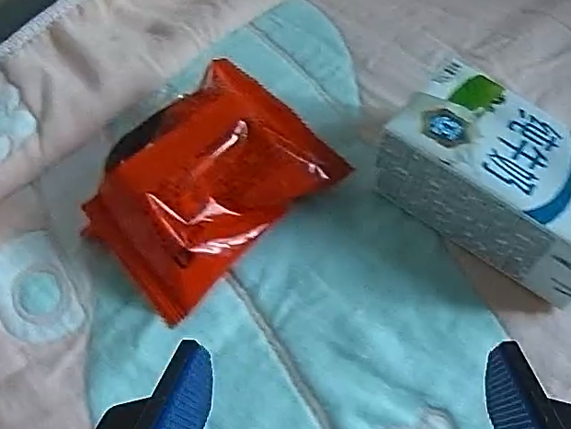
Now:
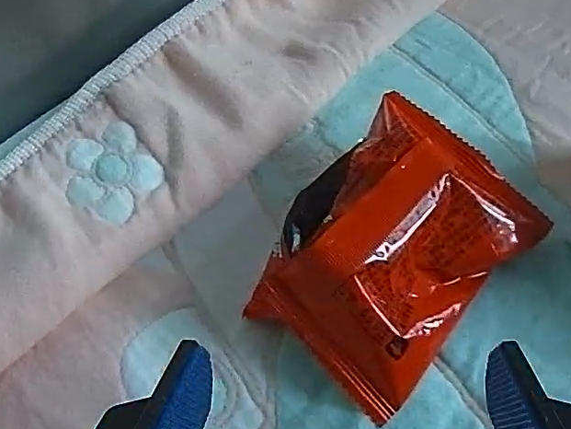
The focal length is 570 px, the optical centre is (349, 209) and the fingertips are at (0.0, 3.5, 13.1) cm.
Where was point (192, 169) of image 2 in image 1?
[57, 122]
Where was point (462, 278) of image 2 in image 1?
[256, 209]
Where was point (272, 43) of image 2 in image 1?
[139, 22]
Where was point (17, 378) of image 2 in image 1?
out of view
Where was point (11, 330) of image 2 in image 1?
out of view
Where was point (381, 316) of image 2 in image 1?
[169, 230]
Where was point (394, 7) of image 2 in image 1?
out of view
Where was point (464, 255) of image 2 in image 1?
[256, 188]
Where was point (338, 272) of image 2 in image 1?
[137, 194]
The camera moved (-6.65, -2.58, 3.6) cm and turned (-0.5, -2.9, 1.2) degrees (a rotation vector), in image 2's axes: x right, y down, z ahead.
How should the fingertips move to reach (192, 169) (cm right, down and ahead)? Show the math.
Match in image 1: (57, 122)
Lens distortion: too large to triangulate
Estimated depth: about 21.5 cm
Right of the camera: about -6.1 cm
Down from the camera: about -1.5 cm
Offset = (right, down, depth) - fingertips = (-6.1, -1.5, 21.5) - (0.0, 3.5, 13.1) = (-6.1, -5.0, 8.4) cm
Between the fingers? no
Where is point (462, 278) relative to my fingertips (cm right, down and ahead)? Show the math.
Match in image 1: (256, 209)
Lens distortion: small
Corrected for the turn = (256, 209) rotated by (0.5, 2.9, -1.2) degrees = (285, 206)
Shift in x = 285 - 462 = -177 px
Pixels from centre = 285 - 349 = -64 px
Depth = (focal length * move right - pixels from centre * move ahead) / shift = (570 * (-6.65) - (-64) * 3.6) / (-177) = (-3790.5 - (-230.4)) / (-177) = -3560.1 / (-177) = 20.1 cm
Right of the camera = (x - centre x) * depth / focal length = (462 - 349) * 20.1 / 570 = 4.0 cm
Down from the camera = (y - centre y) * depth / focal length = (278 - 209) * 20.1 / 570 = 2.4 cm
Offset = (right, down, depth) - fingertips = (4.0, 2.4, 20.1) - (0.0, 3.5, 13.1) = (4.0, -1.1, 7.0) cm
Between the fingers? no
